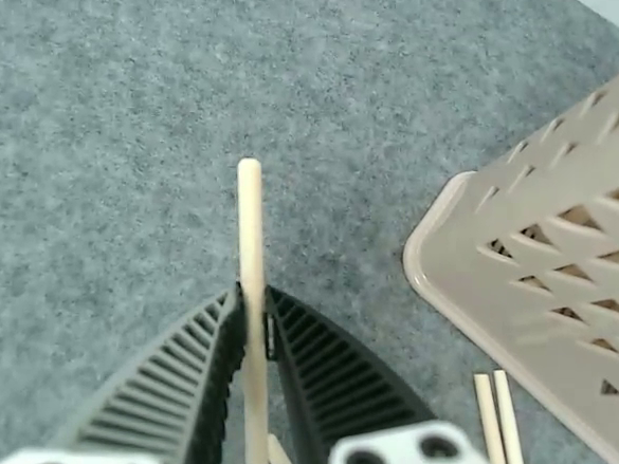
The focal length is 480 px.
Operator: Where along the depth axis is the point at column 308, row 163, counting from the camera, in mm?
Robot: Around 206 millimeters.
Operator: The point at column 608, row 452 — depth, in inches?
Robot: Its depth is about 8 inches.
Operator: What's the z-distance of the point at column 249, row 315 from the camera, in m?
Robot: The depth is 0.13 meters.
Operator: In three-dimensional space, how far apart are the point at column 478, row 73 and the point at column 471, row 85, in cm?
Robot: 1 centimeter or so.
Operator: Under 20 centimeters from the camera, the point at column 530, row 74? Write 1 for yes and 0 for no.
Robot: 0
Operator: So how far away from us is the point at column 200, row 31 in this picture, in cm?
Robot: Roughly 21 centimeters from the viewpoint.
